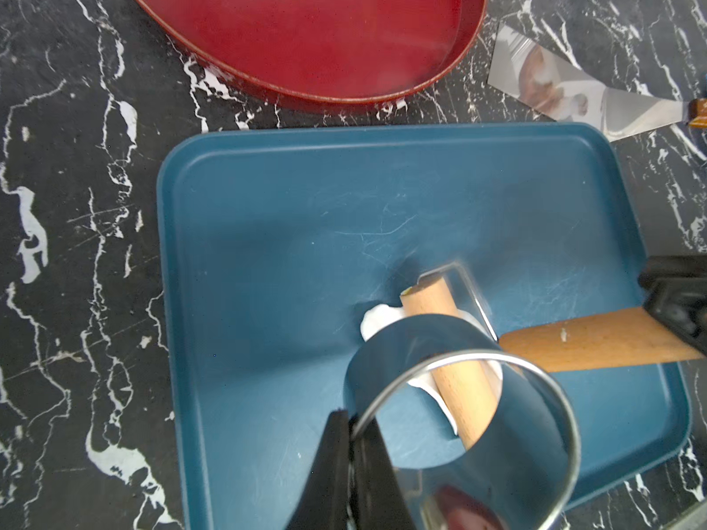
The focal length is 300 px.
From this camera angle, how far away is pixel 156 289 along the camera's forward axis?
17.9 centimetres

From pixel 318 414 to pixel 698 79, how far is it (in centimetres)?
55.7

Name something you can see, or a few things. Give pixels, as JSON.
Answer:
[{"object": "metal ring", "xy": [458, 366]}]

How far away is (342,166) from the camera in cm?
21.7

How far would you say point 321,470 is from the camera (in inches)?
2.61

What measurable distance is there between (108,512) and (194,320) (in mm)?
98

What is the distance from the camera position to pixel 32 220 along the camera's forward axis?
0.17 meters

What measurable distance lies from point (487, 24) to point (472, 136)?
12.3cm

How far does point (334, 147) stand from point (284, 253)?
8.3cm

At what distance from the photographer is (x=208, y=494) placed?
0.549 ft

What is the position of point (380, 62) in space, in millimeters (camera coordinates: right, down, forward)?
(22, -156, 241)

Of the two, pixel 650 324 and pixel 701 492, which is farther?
pixel 701 492

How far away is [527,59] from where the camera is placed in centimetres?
28.6

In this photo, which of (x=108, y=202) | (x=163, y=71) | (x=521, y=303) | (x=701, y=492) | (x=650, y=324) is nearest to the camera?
(x=650, y=324)

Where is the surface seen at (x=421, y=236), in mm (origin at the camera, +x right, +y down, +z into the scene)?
(51, -20, 223)

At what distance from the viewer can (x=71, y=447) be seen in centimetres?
15.7

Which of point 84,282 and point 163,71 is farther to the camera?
point 163,71

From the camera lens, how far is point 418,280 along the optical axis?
0.711 feet
